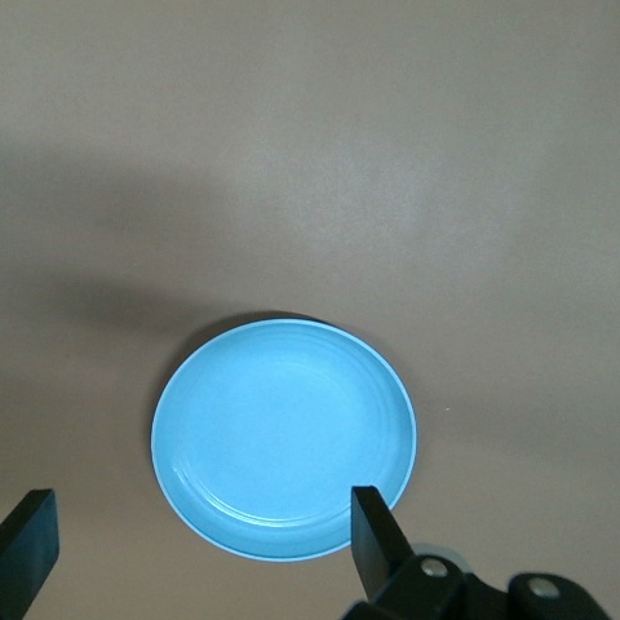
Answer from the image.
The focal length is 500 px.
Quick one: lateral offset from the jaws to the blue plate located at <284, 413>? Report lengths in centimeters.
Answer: In the left-right direction, the blue plate located at <284, 413> is displaced from the claw by 4.9 centimeters to the right.
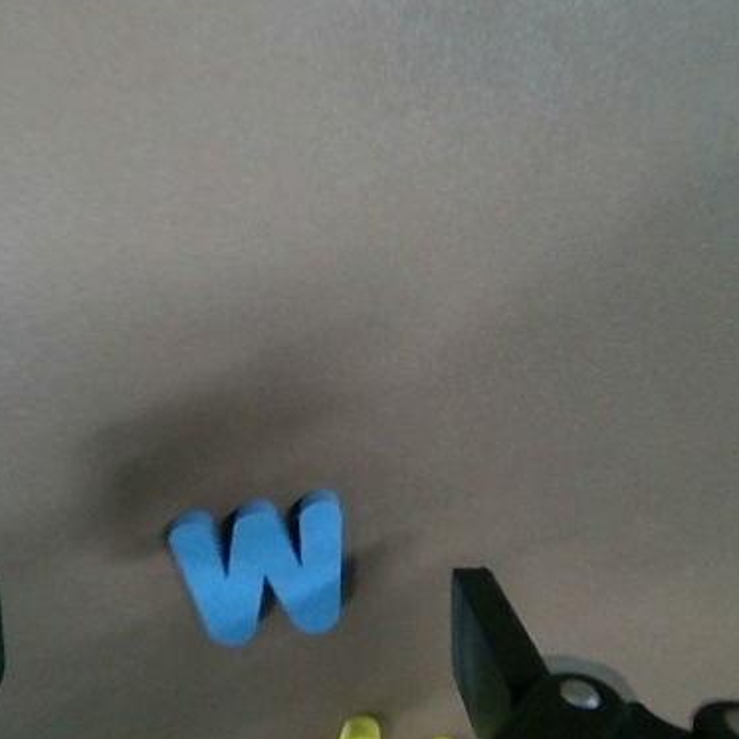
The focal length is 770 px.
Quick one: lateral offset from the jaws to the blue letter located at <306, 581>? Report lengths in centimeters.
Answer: In the left-right direction, the blue letter located at <306, 581> is displaced from the claw by 1.7 centimeters to the right.
